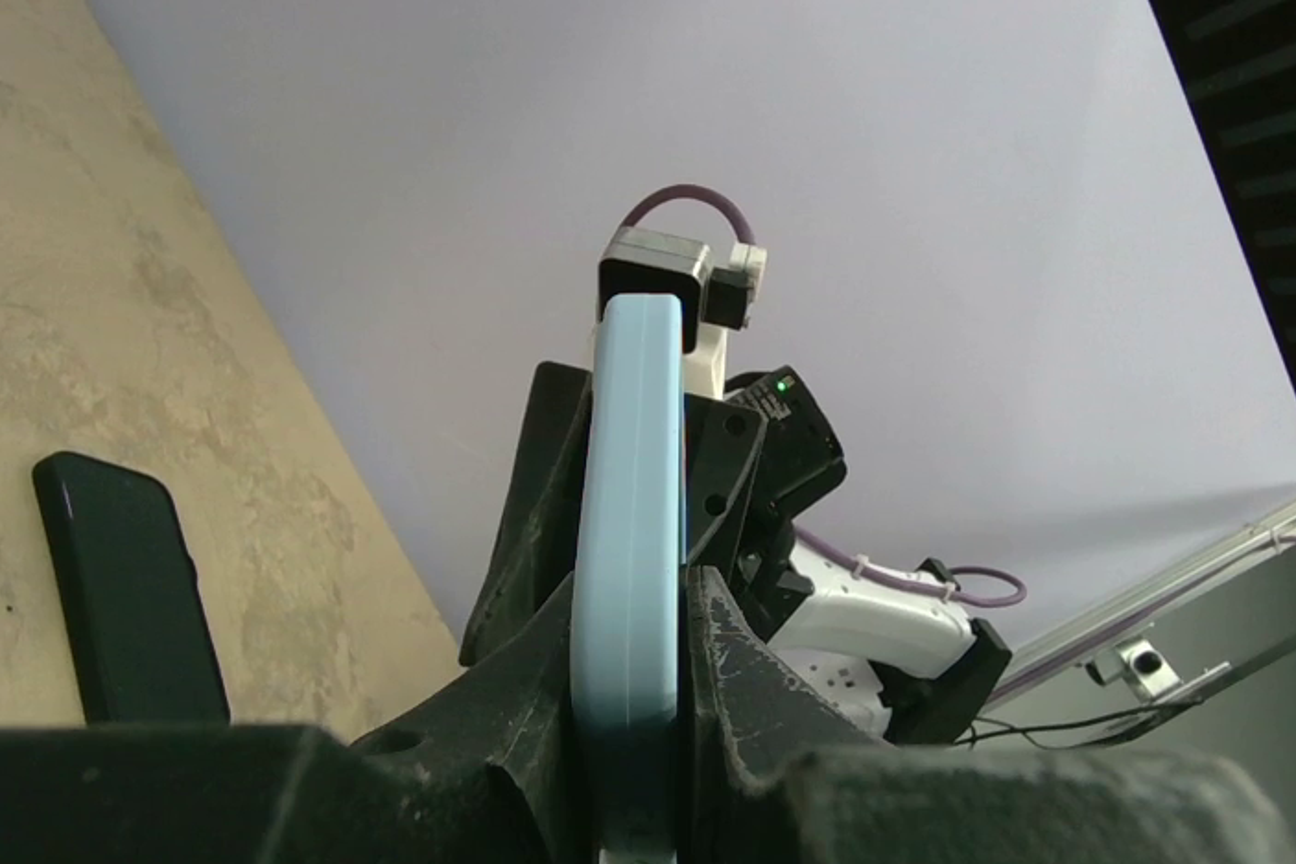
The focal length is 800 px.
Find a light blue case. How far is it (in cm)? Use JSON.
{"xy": [631, 498], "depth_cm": 9.6}
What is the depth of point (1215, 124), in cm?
225.1
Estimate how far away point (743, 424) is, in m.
0.300
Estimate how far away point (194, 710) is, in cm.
38.0
